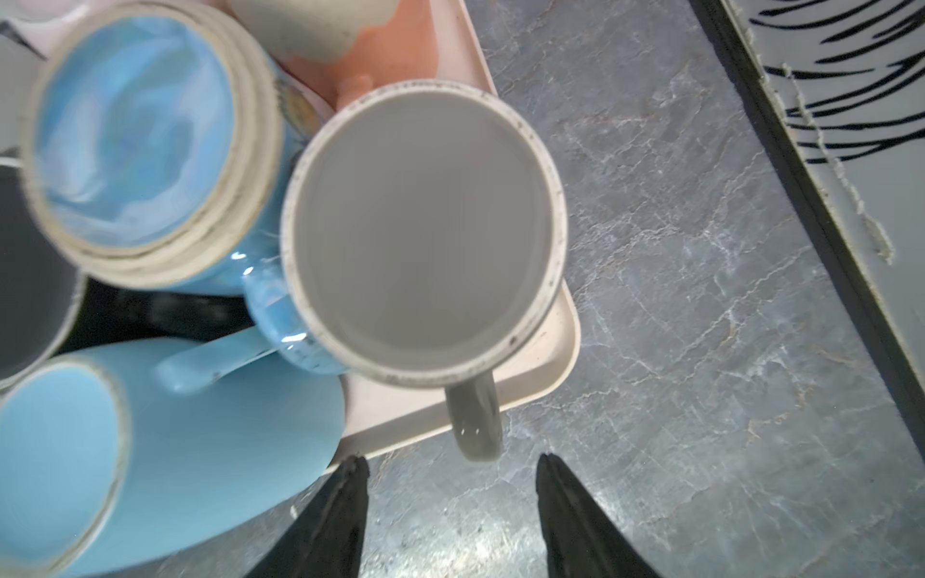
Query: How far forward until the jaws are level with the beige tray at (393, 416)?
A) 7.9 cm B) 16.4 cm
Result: A)
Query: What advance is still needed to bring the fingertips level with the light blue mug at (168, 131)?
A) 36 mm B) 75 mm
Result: A)
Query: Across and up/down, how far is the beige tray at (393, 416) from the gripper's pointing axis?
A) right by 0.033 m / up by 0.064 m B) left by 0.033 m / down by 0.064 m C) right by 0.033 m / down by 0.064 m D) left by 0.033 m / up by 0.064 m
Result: B)
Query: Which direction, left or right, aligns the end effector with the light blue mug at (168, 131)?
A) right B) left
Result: B)
